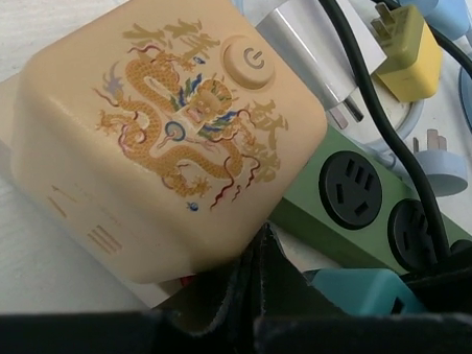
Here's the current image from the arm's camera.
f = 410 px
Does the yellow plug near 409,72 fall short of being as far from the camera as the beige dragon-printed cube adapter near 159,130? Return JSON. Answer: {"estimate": "no"}
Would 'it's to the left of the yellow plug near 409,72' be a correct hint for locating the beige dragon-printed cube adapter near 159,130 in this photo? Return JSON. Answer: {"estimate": "yes"}
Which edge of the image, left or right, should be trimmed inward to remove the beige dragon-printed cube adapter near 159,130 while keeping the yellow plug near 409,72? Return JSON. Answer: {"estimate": "left"}
